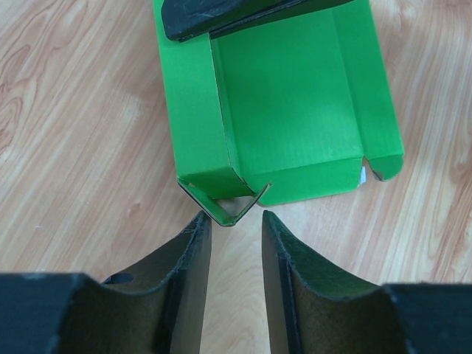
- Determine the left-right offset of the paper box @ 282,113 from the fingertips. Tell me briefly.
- For the paper box @ 282,113: 2.9 cm to the right.
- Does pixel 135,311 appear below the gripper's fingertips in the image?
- Yes.
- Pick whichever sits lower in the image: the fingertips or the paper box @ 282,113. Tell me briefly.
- The fingertips are lower in the image.
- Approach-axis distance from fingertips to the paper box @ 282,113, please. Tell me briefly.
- The paper box @ 282,113: 8.5 cm.
